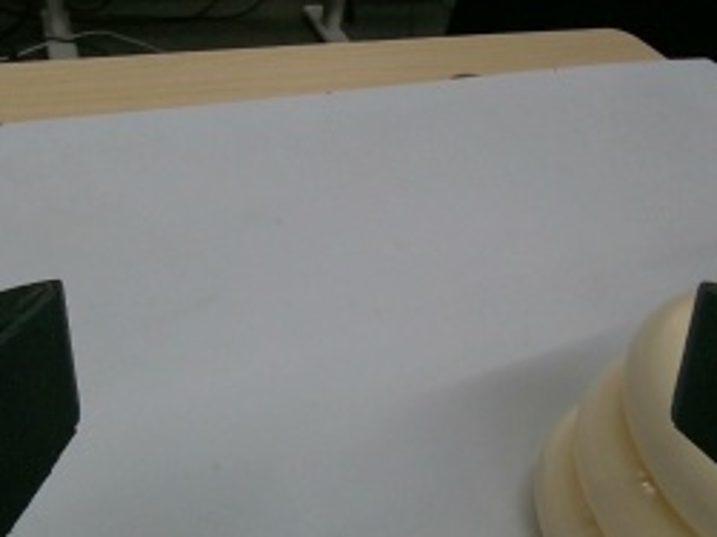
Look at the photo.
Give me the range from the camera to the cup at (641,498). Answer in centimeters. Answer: 18.0 cm
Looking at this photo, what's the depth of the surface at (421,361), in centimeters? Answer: 27.8 cm
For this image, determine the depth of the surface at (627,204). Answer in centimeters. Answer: 39.8 cm
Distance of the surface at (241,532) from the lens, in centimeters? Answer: 21.1 cm
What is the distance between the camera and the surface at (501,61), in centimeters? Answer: 55.1 cm
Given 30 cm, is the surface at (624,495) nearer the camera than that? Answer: yes
